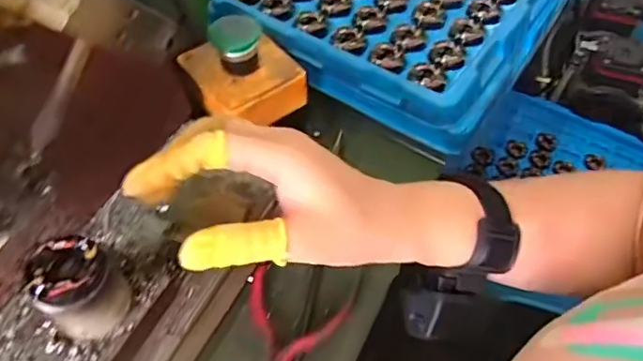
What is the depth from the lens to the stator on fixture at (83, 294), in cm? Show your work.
Opposite edges: (38, 246), (119, 327)
Real size across the line of sight ≈ 5.4 cm
Size in pixels = √((119 - 38)² + (327 - 246)²) = 115 px
Focal length ≈ 540 px
Depth = focal length × real size / size in pixels = 540 × 5.4 / 115 = 25.4 cm
